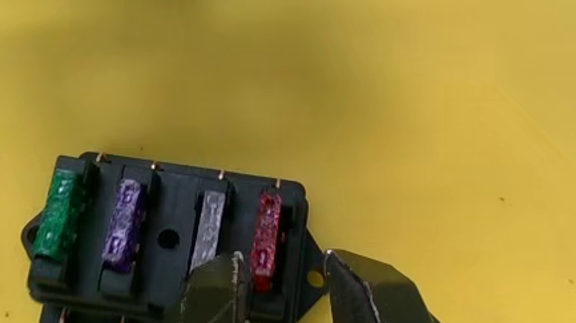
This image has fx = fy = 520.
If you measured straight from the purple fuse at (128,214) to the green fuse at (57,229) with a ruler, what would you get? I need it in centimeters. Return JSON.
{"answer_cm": 1.7}
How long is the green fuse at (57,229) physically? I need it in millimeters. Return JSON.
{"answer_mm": 21}
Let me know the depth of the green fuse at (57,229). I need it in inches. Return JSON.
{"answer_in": 4.8}
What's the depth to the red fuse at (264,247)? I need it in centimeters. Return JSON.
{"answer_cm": 12.2}
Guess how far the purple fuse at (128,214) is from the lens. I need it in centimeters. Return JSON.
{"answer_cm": 12.4}
